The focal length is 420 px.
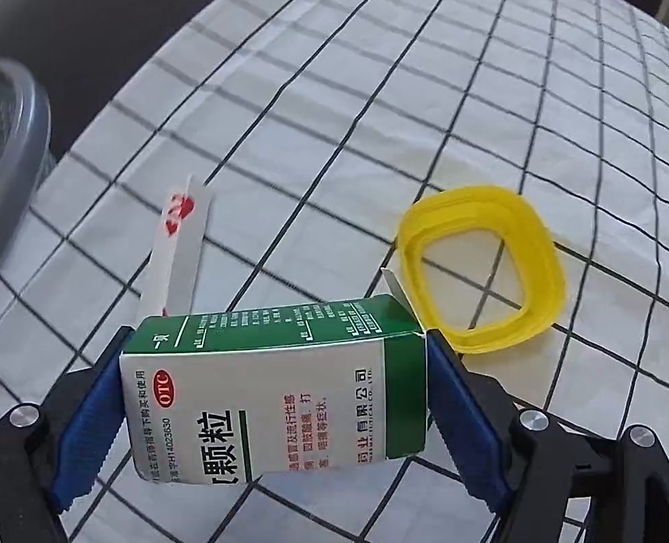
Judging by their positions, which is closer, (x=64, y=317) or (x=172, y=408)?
(x=172, y=408)

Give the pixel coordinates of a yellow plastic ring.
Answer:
(546, 286)

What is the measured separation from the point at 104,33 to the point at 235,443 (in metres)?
0.520

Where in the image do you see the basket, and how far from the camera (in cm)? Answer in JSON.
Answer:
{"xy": [8, 177], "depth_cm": 16.4}

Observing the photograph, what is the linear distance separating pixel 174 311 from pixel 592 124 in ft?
0.872

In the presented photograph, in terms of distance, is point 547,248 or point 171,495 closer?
point 171,495

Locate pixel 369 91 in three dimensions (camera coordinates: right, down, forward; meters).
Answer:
(0.022, -0.101, 0.222)

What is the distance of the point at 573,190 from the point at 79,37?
20.39 inches

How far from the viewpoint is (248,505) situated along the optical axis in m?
0.139

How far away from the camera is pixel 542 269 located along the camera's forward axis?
0.171 meters

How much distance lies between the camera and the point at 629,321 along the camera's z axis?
17.1 centimetres

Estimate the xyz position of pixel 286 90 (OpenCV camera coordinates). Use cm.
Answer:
(-2.6, -10.1, 21.8)

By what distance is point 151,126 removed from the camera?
7.98 inches

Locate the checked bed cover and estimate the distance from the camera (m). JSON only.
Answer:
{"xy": [484, 75], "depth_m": 0.234}

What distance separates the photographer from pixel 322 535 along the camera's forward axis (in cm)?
13.6

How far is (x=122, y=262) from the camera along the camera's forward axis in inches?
6.87

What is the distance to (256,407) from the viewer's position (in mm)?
97

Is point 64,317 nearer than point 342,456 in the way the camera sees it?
No

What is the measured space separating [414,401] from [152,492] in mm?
110

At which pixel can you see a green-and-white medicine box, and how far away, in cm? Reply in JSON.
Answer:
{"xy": [273, 401], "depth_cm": 9.7}

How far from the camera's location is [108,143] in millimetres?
195
